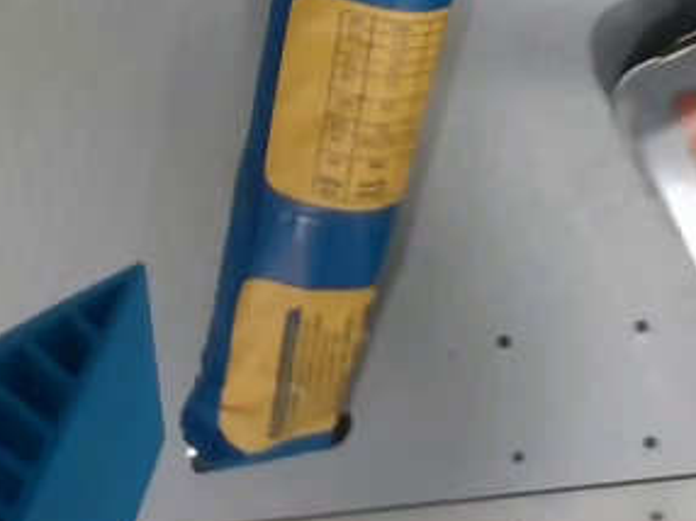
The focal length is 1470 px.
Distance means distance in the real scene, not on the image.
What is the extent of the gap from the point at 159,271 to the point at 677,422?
14.4 centimetres

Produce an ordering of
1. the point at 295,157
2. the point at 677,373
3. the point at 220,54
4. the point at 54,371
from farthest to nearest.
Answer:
the point at 677,373 → the point at 220,54 → the point at 295,157 → the point at 54,371

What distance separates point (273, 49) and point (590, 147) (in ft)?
0.274

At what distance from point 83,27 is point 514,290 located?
0.408 feet

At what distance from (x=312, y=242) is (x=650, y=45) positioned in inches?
3.67

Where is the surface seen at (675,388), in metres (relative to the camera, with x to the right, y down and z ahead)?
(0.088, 0.034, 0.388)

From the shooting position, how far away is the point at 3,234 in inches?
14.87

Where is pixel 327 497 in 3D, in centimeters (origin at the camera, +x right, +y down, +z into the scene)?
(-0.6, 6.6, 40.9)

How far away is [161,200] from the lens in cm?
37.1

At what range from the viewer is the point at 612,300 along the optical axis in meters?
0.377

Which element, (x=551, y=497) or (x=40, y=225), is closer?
(x=40, y=225)

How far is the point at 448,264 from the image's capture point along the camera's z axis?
1.231 feet

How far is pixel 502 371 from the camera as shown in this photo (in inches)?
15.30

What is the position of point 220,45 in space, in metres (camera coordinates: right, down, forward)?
(-0.030, -0.051, 0.352)

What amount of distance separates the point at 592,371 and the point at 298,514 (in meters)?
0.093

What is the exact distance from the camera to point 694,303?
377 millimetres

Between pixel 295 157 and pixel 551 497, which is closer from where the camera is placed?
pixel 295 157

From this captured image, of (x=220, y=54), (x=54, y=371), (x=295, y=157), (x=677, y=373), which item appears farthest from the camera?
(x=677, y=373)

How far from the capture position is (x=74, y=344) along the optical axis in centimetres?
13.9

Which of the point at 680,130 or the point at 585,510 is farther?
the point at 585,510

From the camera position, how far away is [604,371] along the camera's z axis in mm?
387

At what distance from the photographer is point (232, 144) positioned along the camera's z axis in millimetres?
364

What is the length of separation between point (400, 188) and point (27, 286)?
0.346 feet
